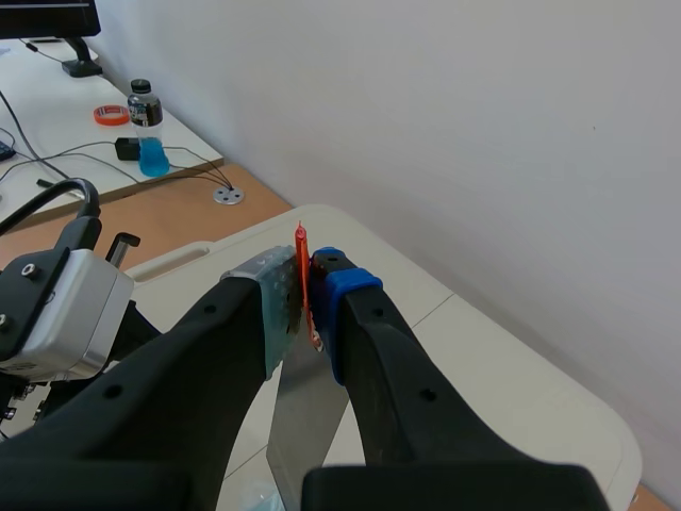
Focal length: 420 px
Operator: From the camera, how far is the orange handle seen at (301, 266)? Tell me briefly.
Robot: 12.5 cm or so.
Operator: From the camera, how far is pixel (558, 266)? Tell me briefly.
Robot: 60.5 cm or so.
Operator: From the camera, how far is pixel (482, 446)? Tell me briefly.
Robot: 5.6 cm or so.
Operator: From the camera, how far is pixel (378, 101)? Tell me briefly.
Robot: 71.4 cm or so.
